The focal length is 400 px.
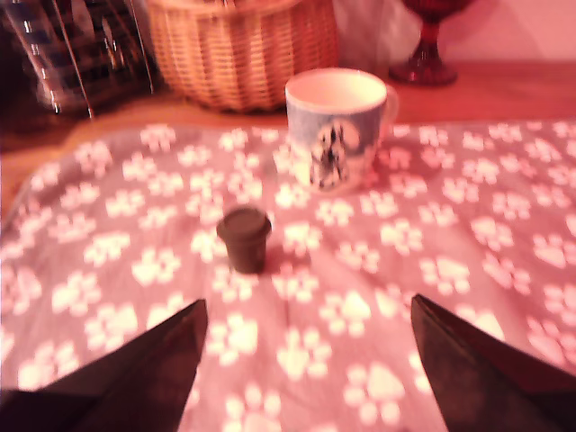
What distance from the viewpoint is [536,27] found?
581mm

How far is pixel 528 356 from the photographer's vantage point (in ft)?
0.286

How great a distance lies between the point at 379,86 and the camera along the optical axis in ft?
1.120

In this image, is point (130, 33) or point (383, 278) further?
point (130, 33)

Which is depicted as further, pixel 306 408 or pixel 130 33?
pixel 130 33

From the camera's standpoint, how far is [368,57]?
0.608 m

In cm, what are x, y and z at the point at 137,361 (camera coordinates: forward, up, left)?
(8.9, -3.1, 3.3)

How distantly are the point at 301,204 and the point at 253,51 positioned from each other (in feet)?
0.612

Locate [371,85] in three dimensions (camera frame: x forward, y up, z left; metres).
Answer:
(0.351, 0.115, -0.069)

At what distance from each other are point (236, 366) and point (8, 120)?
44.1 centimetres

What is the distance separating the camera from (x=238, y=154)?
0.406 m

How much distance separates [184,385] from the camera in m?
0.109

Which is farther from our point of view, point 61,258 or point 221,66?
point 221,66

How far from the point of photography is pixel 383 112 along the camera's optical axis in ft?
1.073

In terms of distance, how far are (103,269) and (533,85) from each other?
21.78 inches

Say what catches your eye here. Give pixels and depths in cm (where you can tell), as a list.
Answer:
- basket (238, 49): 42.3 cm
- red goblet (430, 55): 54.7 cm
- wire holder (77, 49)
- cup (337, 126): 31.2 cm
- paw-print cloth (378, 298): 26.6 cm
- capsule (244, 238): 25.6 cm

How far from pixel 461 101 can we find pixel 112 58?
42.6 cm

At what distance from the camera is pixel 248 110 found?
48.5 centimetres
